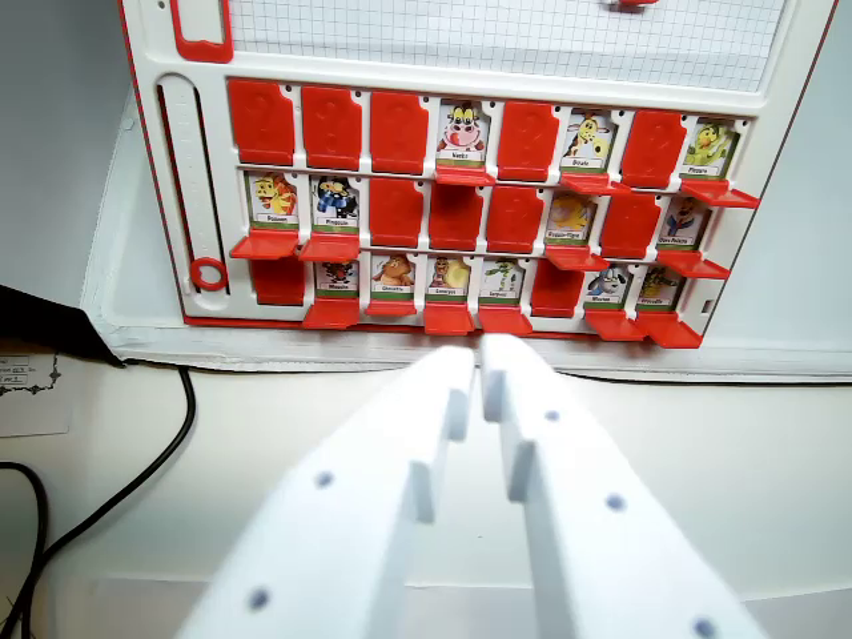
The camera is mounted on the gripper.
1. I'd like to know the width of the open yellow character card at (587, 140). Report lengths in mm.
approximately 25 mm
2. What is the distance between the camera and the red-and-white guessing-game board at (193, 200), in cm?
approximately 23.3 cm
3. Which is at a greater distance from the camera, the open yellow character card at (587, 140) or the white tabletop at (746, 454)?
the white tabletop
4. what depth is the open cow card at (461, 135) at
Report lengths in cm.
approximately 23.0 cm
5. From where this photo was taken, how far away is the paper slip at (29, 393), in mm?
approximately 264 mm
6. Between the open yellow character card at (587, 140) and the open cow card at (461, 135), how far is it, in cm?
approximately 6.5 cm
